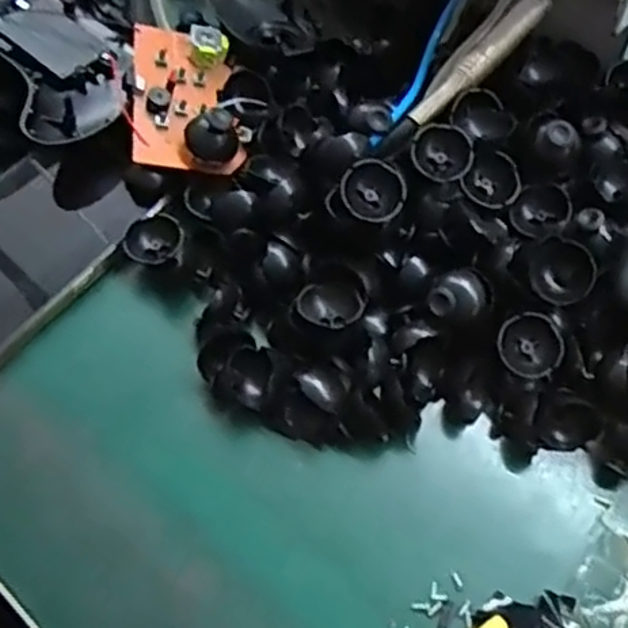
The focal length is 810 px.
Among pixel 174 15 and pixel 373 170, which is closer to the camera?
pixel 373 170

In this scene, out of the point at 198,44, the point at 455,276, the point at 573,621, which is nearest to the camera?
the point at 573,621

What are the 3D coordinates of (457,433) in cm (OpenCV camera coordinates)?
(6.5, 5.3, 36.5)

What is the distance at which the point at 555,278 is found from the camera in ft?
1.155

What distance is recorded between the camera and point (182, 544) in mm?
335

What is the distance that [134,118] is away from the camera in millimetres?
401

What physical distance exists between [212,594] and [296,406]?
3.18 inches

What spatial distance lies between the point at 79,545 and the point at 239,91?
0.236 metres

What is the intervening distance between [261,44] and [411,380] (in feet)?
0.708

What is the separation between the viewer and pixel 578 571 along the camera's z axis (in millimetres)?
330

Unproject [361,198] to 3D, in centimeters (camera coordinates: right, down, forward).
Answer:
(2.1, -5.1, 35.4)

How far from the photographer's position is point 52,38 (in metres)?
0.438

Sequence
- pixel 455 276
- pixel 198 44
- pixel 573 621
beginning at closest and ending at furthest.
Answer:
pixel 573 621 → pixel 455 276 → pixel 198 44

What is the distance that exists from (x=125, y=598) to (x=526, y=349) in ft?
0.630

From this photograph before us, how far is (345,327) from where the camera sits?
0.352 metres

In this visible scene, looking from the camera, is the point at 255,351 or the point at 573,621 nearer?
the point at 573,621

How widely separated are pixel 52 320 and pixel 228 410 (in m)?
0.094

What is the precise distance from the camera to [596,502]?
1.128 feet

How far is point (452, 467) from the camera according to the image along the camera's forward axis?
356 mm

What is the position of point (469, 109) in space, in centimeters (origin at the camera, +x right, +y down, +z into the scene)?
(7.5, -9.9, 37.8)

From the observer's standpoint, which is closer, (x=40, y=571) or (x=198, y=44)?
(x=40, y=571)

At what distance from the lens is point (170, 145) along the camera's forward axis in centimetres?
40.4

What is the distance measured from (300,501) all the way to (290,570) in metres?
0.030
